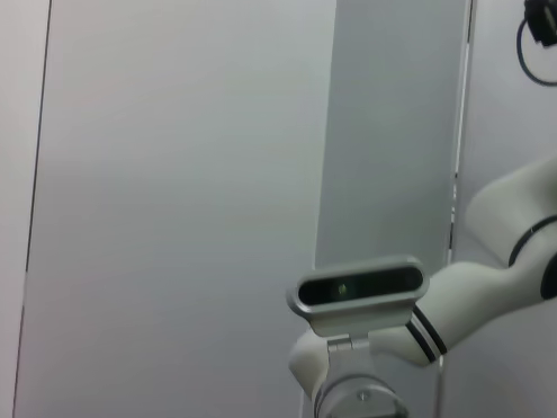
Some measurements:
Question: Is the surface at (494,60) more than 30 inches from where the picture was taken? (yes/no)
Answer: Yes.

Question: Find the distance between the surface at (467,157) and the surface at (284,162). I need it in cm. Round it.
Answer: ~57 centimeters

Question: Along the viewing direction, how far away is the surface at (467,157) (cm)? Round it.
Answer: Depth: 137 centimeters.

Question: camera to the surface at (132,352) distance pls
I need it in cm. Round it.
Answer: About 94 centimeters.

